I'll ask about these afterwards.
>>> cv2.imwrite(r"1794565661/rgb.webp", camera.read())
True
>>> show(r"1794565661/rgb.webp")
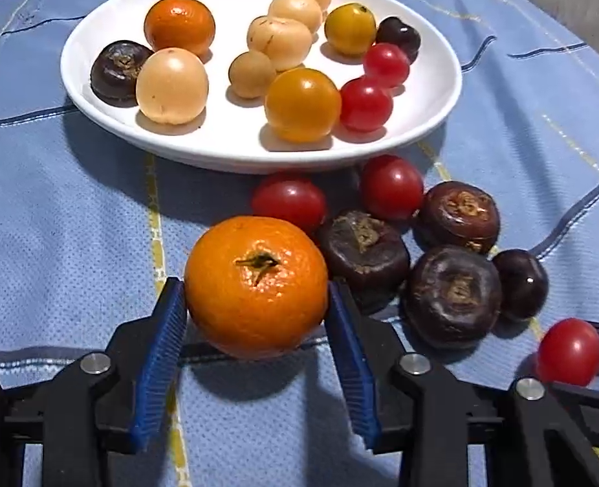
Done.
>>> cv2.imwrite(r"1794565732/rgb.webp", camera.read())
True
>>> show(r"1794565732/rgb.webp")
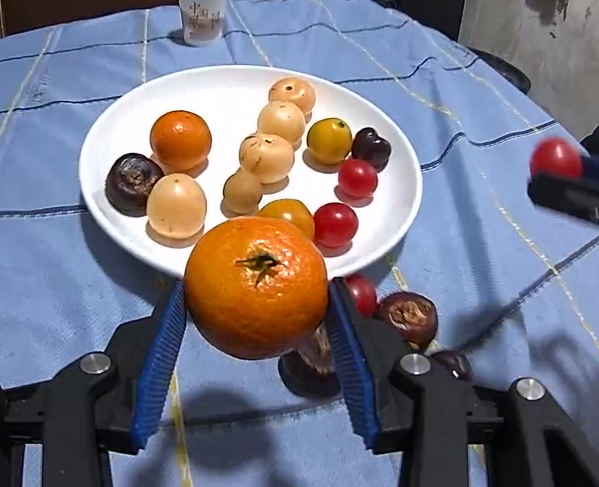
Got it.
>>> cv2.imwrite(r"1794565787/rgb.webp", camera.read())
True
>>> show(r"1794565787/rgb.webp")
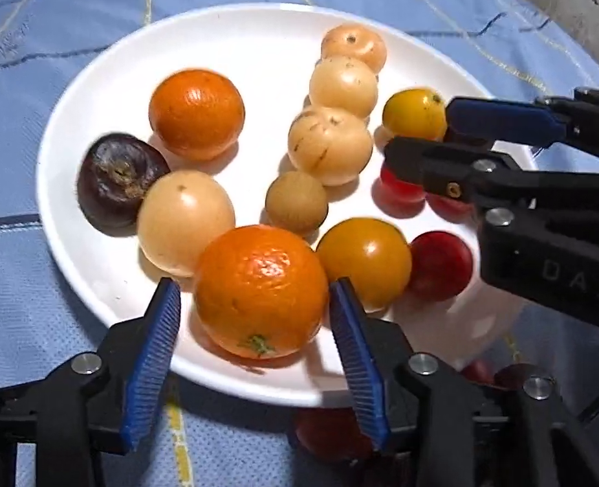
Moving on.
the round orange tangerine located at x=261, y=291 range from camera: 115 millimeters
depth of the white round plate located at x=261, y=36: 246 millimeters
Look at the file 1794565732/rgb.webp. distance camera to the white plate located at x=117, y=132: 287 millimeters
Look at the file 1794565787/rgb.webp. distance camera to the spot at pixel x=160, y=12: 299 millimeters
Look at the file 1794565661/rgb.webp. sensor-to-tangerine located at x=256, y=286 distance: 105 millimeters
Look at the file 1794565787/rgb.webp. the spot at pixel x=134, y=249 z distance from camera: 160 millimeters
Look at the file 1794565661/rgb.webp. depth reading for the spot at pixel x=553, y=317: 163 millimeters
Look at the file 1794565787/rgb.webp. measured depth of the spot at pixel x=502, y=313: 145 millimeters
